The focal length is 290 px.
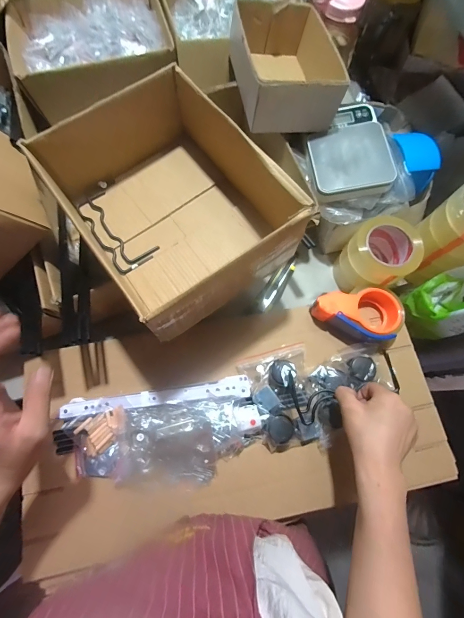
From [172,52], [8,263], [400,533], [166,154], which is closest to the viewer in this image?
[400,533]

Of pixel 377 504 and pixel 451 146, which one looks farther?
pixel 451 146

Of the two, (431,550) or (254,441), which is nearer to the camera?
(254,441)

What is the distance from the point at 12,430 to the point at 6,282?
29.0 centimetres

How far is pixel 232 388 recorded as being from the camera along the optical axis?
1.565ft

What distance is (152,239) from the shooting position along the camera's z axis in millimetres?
477

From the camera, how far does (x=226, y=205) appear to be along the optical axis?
0.496 meters

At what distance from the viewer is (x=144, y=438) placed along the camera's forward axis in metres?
0.438

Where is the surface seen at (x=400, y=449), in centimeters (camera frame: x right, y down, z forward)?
(20.0, 16.7, 35.0)

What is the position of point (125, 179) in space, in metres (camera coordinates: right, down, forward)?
(-0.187, -0.227, 0.514)

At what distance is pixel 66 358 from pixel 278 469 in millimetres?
400

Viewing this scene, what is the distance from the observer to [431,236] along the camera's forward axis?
520mm

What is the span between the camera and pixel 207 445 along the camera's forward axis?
434 millimetres

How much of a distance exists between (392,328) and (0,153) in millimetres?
732

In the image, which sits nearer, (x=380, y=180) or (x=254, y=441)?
(x=254, y=441)

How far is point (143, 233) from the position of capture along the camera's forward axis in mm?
481

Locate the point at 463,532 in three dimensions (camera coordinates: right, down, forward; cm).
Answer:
(84.1, 81.5, 107.3)

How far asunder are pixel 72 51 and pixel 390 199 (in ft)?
2.524

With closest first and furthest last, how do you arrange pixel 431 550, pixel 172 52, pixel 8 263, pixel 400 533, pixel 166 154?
1. pixel 400 533
2. pixel 8 263
3. pixel 166 154
4. pixel 172 52
5. pixel 431 550

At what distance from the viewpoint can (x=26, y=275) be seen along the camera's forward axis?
462mm

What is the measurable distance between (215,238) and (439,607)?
1.625m

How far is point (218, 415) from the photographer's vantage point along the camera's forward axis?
0.448 m

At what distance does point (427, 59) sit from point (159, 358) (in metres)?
0.984
